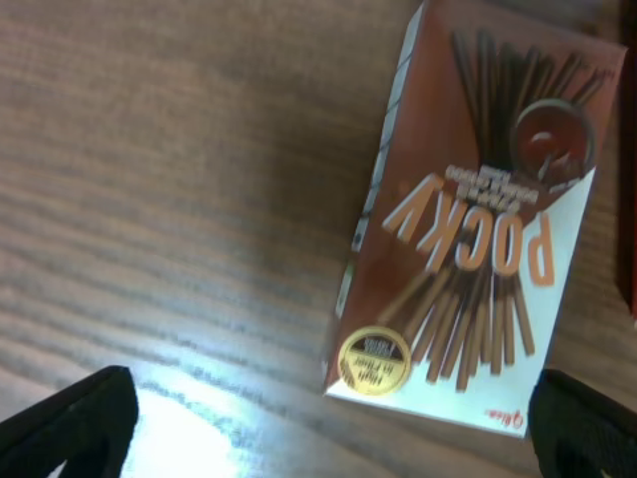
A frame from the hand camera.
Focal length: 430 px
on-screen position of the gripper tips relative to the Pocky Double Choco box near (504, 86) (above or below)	Below.
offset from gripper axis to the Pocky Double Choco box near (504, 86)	Right by 6.3 centimeters; up by 5.4 centimeters.
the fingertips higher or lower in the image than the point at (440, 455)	Higher.
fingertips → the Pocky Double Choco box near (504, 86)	12.3 centimeters.
